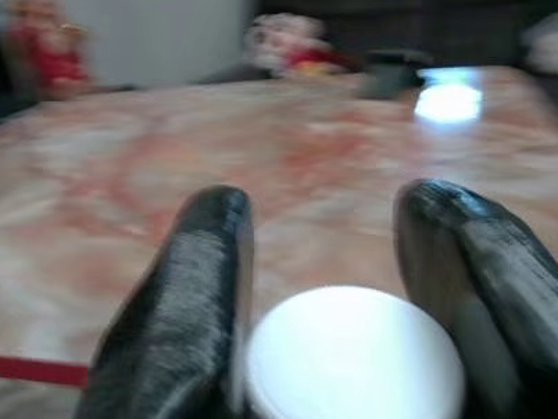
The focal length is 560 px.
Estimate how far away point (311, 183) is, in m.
0.520
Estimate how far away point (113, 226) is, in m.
0.480
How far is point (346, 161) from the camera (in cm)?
56.9
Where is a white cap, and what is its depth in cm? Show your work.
Pixel: (356, 375)
Endpoints: (249, 412), (460, 412)
Apparent size = 460 - 249 = 211 px
Actual size ≈ 2.3 cm
Depth = focal length · actual size / apparent size = 560 · 2.3 / 211 = 6.1 cm
